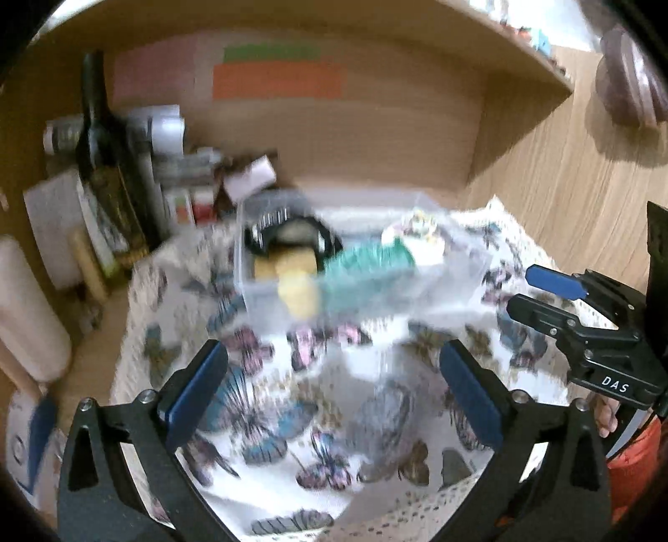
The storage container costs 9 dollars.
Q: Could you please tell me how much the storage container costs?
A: The storage container costs 9 dollars.
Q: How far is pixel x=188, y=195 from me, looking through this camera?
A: 26.8 cm.
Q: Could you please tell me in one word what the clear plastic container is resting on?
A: Cloth
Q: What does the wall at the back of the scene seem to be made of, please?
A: Wood or wood-look board
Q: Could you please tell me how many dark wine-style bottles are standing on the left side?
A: There is one dark wine-style bottle.
